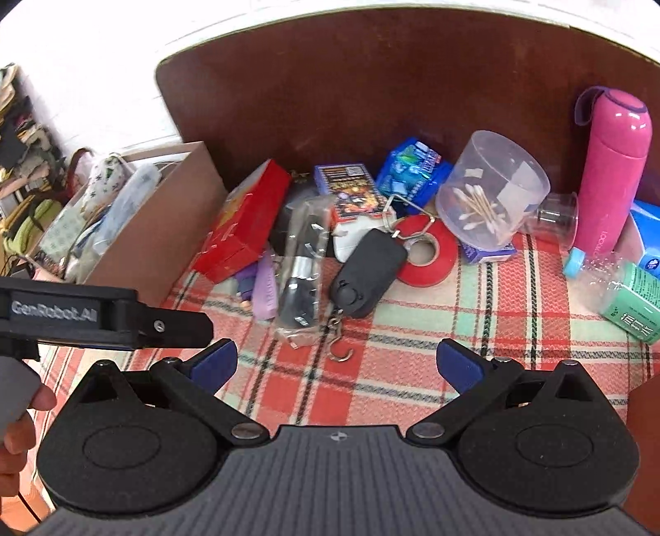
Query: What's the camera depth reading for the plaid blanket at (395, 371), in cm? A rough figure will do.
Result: 26 centimetres
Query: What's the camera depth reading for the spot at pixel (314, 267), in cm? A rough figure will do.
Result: 29 centimetres
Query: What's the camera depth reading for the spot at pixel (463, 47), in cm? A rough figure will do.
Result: 22 centimetres
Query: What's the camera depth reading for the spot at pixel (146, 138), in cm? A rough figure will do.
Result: 44 centimetres
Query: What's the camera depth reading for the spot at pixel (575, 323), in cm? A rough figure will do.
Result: 24 centimetres
